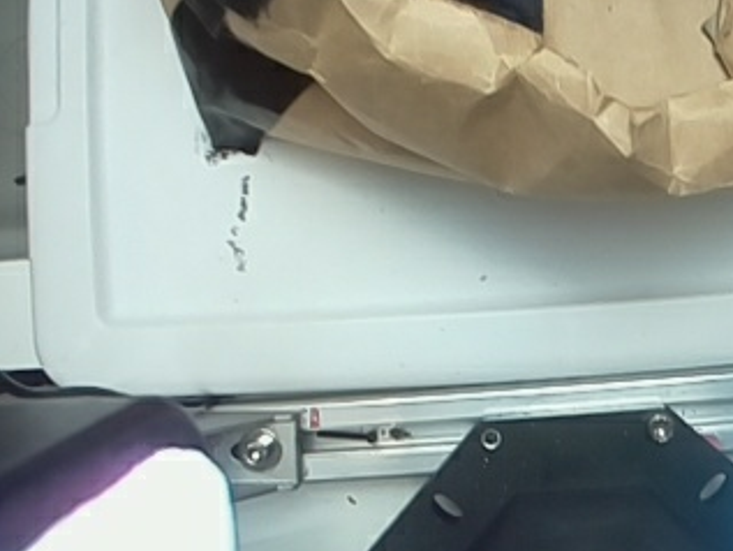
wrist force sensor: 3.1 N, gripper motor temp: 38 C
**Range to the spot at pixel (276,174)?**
Roughly 29.4 centimeters from the viewpoint.

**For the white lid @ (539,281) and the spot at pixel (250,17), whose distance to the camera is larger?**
The white lid @ (539,281) is the more distant one.

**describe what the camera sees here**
Crumpled brown paper and something black sit on a white plastic surface with dark marks, with a metal rail and a black bolted plate below.

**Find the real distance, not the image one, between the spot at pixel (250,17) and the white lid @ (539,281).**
They're about 14.6 centimeters apart.

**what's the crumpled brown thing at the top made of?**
Brown paper

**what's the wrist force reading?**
The wrist force reads 3.1 N.

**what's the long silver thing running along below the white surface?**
It looks like a metal rail with fittings bolted on.

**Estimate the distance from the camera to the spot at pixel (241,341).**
30.0 centimeters, roughly.

